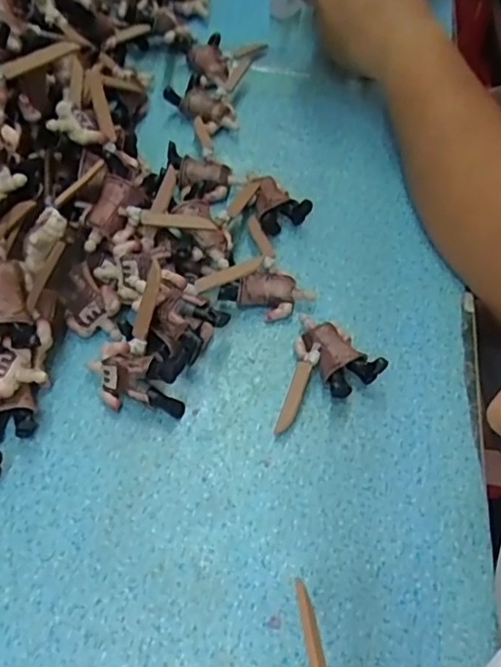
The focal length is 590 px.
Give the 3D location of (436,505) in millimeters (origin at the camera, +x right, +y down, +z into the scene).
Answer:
(100, 93, 312)

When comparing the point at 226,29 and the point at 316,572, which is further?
the point at 226,29

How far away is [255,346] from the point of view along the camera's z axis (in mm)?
363

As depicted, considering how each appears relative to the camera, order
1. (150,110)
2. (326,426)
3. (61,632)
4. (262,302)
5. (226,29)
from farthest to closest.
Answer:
(226,29), (150,110), (262,302), (326,426), (61,632)

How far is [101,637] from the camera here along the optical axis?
0.27 m

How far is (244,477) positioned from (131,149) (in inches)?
9.01

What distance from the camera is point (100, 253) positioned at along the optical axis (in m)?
0.36

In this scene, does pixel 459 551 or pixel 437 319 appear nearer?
pixel 459 551

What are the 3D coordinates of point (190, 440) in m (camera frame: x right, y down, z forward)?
(-0.034, 0.060, 0.328)

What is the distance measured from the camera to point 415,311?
15.10 inches

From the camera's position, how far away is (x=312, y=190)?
441 mm

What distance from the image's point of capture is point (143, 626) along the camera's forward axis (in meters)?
0.27

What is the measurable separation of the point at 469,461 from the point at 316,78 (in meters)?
0.35

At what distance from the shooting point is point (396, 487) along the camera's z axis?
31.7 cm

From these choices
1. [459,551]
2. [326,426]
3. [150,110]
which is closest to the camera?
[459,551]

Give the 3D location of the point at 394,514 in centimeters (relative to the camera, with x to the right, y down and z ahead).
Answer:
(7.7, 9.7, 30.9)

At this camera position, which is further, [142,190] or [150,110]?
[150,110]

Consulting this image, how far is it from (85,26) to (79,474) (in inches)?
12.99

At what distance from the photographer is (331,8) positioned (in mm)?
440

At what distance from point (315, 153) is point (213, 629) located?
1.140ft

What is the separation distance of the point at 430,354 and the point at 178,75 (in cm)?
32.0

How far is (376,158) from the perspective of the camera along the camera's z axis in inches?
18.17

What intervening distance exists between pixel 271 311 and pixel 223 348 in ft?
0.13
